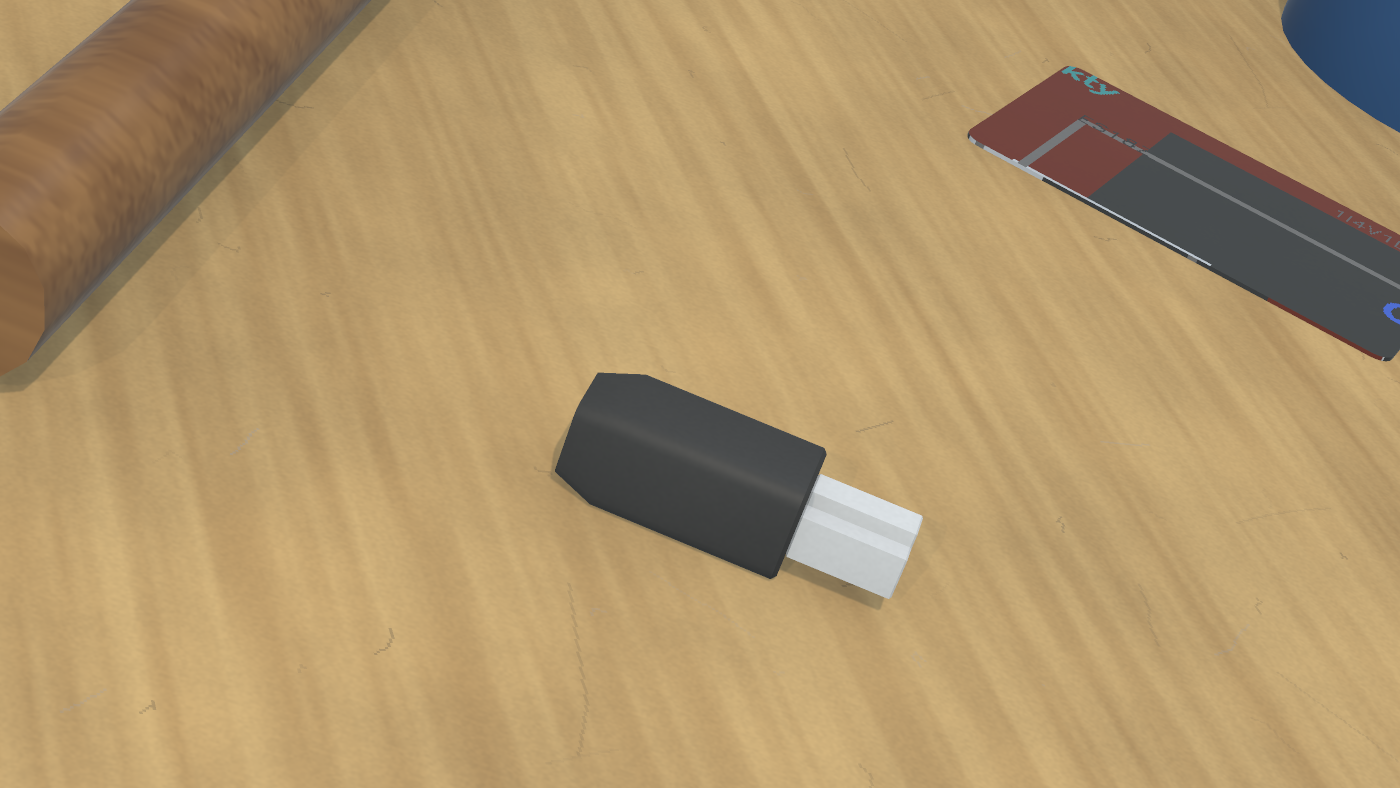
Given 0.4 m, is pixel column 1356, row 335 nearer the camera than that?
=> No.
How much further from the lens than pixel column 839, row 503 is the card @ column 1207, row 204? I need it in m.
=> 0.148 m.
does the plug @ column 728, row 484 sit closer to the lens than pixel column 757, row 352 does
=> Yes.
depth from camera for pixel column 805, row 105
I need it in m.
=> 0.496 m.
